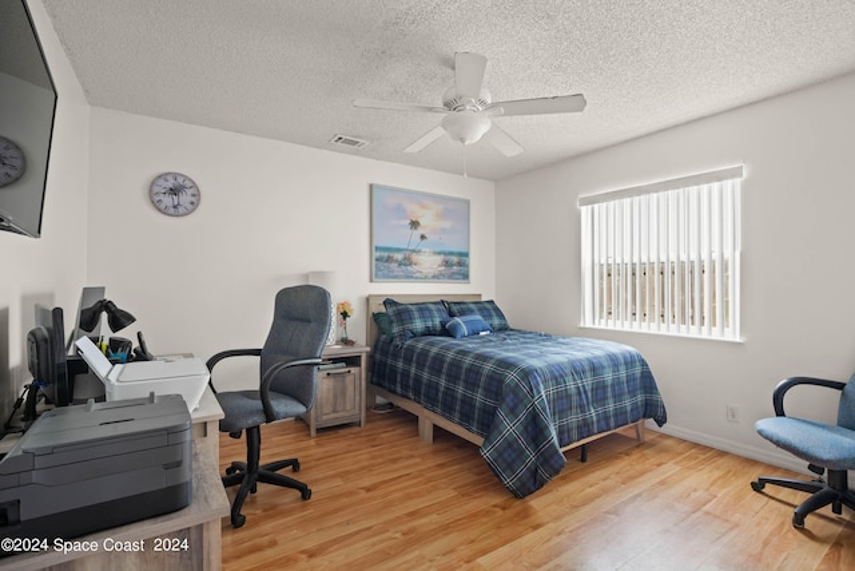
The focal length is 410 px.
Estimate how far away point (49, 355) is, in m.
1.282
